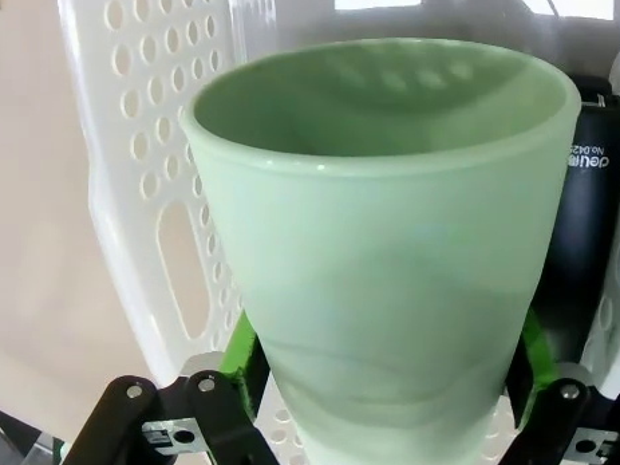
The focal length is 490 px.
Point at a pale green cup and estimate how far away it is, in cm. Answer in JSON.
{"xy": [383, 173], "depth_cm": 6.5}
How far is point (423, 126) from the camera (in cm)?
12.9
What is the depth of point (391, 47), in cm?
12.4
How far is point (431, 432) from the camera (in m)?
0.104
